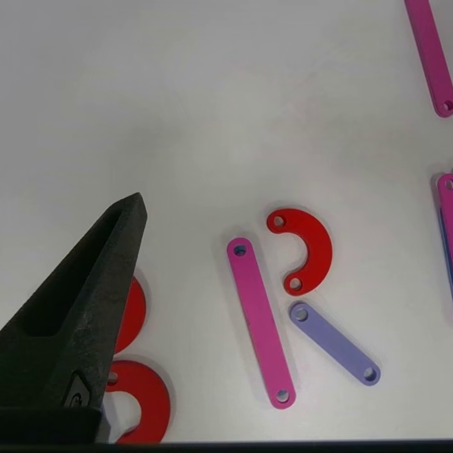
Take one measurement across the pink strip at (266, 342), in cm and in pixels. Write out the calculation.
Physical size ~ 13.2 cm
Edges: (236, 238), (285, 408)
Apparent size = sqrt((285 - 236)**2 + (408 - 238)**2) = 177 px
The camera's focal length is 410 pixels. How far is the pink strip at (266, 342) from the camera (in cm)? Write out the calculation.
Distance = focal length * physical size / apparent size = 410 * 13.2 / 177 = 30.6 cm
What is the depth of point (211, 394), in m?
0.303
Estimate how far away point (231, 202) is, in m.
0.321
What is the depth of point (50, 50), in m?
0.319
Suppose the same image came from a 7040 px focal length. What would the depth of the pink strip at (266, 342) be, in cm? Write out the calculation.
Distance = focal length * physical size / apparent size = 7040 * 13.2 / 177 = 525.0 cm
